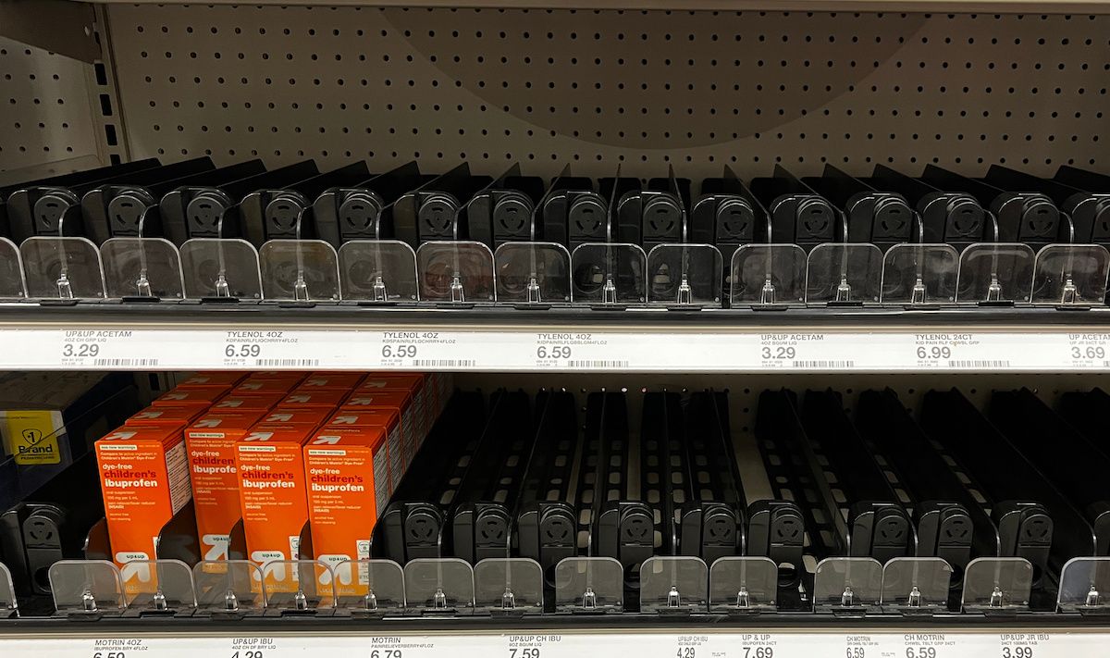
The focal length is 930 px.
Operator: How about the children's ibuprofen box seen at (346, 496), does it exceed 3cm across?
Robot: yep
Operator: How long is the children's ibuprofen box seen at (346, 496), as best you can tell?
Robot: Looks like 13.0cm.
